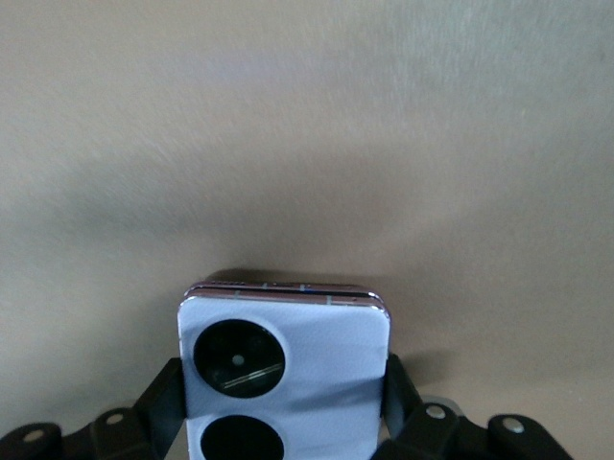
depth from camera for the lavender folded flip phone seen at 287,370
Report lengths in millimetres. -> Approximately 131 mm.
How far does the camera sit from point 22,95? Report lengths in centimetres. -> 12.6 cm, roughly.
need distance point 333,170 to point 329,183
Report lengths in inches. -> Just about 0.2 in.
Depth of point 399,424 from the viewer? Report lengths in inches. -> Maybe 4.7 in.
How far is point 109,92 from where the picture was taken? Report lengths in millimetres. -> I'd say 125 mm.
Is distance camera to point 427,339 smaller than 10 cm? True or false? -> false
